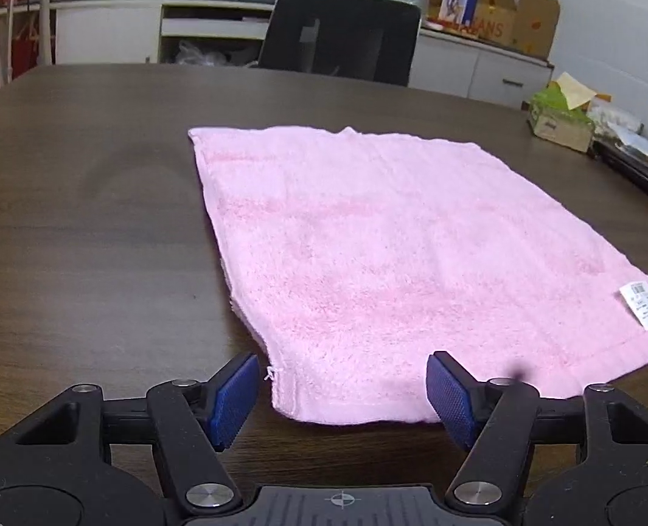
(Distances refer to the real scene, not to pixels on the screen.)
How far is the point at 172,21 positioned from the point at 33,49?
566mm

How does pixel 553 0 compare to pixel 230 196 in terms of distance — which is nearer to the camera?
pixel 230 196

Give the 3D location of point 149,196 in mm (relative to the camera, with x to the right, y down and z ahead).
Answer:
(-115, -43, 280)

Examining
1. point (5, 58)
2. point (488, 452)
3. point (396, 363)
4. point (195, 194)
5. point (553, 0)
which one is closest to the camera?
point (488, 452)

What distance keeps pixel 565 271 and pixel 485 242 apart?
0.196ft

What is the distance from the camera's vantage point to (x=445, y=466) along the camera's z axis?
0.504ft

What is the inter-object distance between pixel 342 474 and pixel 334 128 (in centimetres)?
37.2

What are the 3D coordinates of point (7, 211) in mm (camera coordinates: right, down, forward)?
(-205, -32, 239)

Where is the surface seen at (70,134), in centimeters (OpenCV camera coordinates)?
(-22.8, -11.3, 35.0)

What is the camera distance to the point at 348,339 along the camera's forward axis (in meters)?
0.196

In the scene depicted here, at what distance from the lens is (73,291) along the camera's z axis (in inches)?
7.76

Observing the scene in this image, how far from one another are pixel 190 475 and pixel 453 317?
0.580 feet

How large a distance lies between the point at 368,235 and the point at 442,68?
5.190 feet

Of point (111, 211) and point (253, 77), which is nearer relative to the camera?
point (111, 211)

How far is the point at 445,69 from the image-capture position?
1.608 metres

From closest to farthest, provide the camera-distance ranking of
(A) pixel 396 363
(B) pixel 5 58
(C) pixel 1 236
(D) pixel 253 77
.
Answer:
(A) pixel 396 363, (C) pixel 1 236, (D) pixel 253 77, (B) pixel 5 58

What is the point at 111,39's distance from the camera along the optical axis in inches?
51.14

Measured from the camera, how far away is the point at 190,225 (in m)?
0.261

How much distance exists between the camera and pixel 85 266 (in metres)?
0.213

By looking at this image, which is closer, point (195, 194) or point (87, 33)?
point (195, 194)

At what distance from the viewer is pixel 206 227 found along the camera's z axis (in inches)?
10.33

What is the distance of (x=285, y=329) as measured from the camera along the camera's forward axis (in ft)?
0.637

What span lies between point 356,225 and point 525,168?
29.3 centimetres
